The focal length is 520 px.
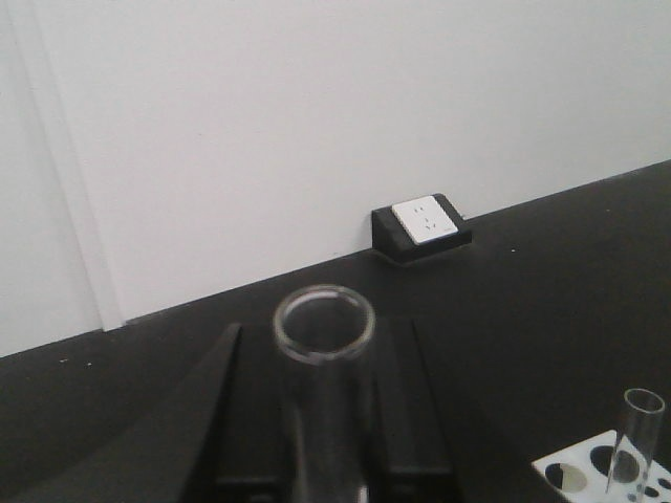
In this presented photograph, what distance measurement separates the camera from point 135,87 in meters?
0.65

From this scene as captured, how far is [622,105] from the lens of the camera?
1.08 m

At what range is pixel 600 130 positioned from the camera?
107.6cm

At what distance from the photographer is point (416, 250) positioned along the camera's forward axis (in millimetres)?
829

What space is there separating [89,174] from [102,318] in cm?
19.8

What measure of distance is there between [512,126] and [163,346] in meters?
0.71

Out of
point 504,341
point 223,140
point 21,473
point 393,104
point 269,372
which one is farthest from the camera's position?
point 393,104

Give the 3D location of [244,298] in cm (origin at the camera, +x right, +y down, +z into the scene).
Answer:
(-12.0, 10.2, 76.5)

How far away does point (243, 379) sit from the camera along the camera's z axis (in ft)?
0.32

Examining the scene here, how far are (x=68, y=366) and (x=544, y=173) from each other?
89.6 cm

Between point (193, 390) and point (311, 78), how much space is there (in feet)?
2.33

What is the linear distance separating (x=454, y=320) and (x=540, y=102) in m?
0.53

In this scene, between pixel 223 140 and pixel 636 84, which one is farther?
pixel 636 84

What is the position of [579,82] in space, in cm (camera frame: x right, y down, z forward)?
(48.8, -28.4, 100.6)

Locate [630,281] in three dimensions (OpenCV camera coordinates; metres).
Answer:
(0.417, 0.071, 0.716)

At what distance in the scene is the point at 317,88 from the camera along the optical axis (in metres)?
0.76

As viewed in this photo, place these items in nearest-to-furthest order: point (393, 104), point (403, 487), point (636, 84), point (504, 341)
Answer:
point (403, 487) < point (504, 341) < point (393, 104) < point (636, 84)

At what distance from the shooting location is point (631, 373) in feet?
1.77

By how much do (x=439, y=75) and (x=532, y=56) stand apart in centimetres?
20.5

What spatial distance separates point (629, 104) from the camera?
1094 mm

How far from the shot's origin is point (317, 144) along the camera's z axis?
790 millimetres

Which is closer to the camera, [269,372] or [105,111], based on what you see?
[269,372]
